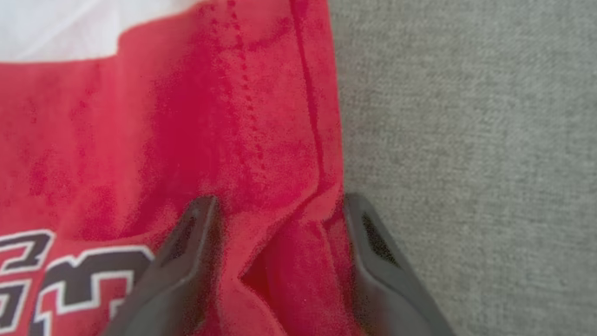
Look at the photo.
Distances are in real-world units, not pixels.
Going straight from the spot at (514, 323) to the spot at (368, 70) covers 6.5 cm.
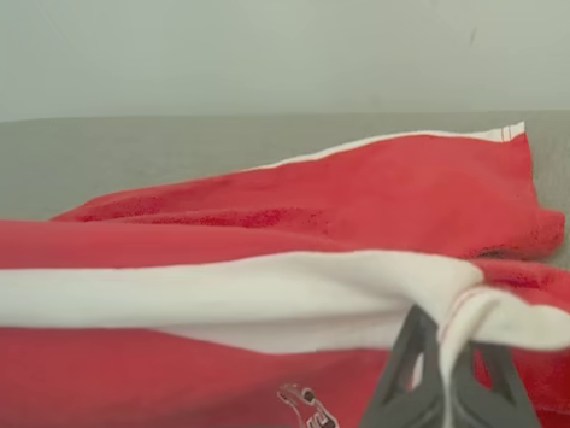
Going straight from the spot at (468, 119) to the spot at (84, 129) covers 35.9 cm.
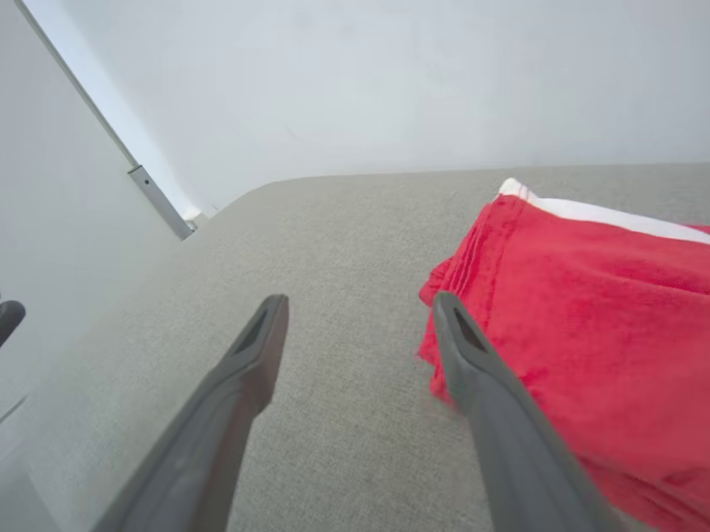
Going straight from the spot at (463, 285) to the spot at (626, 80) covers 41.7 cm.
